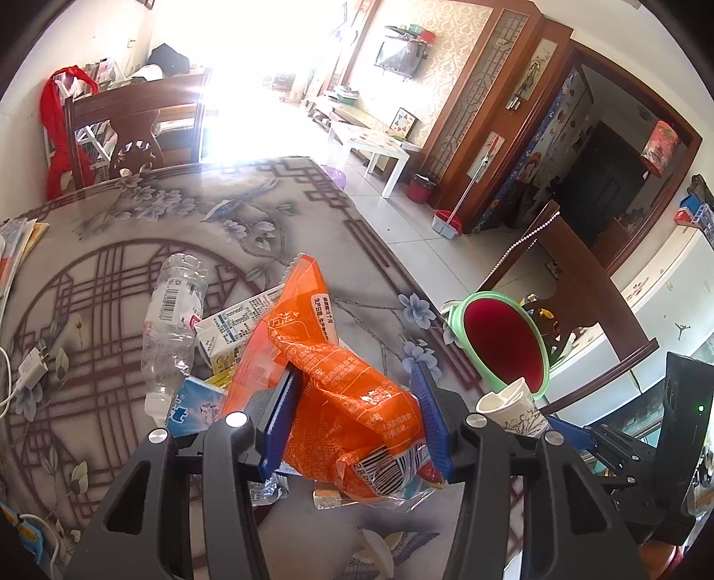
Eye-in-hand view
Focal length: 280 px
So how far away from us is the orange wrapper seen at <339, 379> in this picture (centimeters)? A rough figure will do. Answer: 10 centimeters
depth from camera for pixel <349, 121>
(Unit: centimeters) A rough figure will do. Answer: 261 centimeters
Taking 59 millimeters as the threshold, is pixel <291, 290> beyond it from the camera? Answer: yes
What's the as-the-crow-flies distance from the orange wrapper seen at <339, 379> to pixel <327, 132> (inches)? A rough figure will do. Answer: 140 inches
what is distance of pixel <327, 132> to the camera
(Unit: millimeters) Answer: 2941 millimeters
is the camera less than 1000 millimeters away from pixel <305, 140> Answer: no
